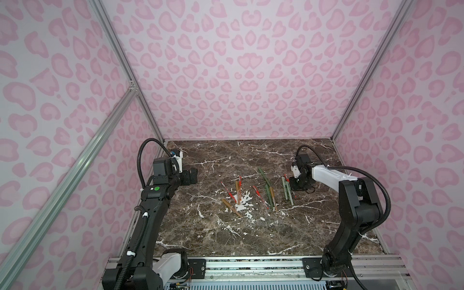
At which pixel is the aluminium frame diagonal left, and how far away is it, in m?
(114, 114), 0.787 m
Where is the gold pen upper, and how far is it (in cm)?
(237, 183), 100.4 cm
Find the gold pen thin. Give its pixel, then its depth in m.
(271, 188), 0.986 m
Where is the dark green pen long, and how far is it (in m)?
(259, 167), 1.070 m
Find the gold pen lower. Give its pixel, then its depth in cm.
(227, 203), 93.2 cm
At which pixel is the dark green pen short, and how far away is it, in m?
(267, 189), 0.974 m
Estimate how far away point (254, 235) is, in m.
0.837
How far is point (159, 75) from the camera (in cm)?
92.9
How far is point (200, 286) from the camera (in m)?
0.715
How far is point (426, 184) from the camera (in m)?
0.670
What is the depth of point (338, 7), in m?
0.734
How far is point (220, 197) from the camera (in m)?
0.957
